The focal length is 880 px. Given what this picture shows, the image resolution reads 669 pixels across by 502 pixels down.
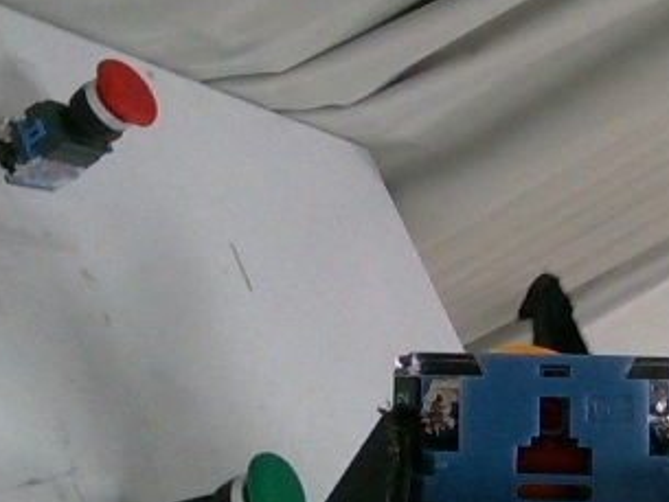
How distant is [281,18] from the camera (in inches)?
25.14

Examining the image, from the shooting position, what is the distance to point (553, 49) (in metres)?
0.79

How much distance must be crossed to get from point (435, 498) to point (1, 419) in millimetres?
337

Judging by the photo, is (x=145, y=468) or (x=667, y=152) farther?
(x=667, y=152)

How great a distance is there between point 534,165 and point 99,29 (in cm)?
56.5

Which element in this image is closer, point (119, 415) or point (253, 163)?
point (119, 415)

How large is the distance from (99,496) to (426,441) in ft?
1.16

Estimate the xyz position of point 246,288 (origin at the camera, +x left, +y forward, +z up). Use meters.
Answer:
(0.060, 0.632, -0.026)

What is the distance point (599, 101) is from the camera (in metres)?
0.95

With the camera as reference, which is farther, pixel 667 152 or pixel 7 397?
pixel 667 152

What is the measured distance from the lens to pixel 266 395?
0.59 metres

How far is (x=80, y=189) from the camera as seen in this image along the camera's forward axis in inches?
20.39

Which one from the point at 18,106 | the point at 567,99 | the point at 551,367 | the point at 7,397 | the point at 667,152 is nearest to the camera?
the point at 551,367

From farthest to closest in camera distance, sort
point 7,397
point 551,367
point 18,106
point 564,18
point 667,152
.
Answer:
point 667,152 > point 564,18 > point 18,106 > point 7,397 > point 551,367

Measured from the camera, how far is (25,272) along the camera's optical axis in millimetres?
447

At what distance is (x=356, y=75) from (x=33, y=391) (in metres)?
0.44

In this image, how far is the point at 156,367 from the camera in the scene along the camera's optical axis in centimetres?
50.1

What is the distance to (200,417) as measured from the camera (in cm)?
51.2

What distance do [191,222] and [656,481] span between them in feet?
1.78

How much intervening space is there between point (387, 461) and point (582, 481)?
0.068 feet

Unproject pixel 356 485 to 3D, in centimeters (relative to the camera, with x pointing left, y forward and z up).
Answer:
(-0.2, 8.5, -2.2)

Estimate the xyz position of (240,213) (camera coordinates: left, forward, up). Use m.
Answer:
(0.070, 0.684, 0.029)

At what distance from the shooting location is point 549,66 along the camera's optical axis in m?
0.90
